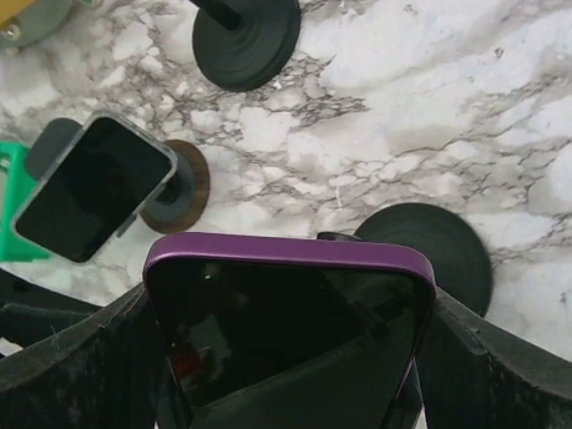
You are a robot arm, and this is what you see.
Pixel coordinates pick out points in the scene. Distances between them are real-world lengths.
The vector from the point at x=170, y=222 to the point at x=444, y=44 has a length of 294 mm.
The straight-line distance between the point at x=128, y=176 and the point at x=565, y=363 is 374 mm.
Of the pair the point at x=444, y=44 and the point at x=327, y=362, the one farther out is the point at x=444, y=44.
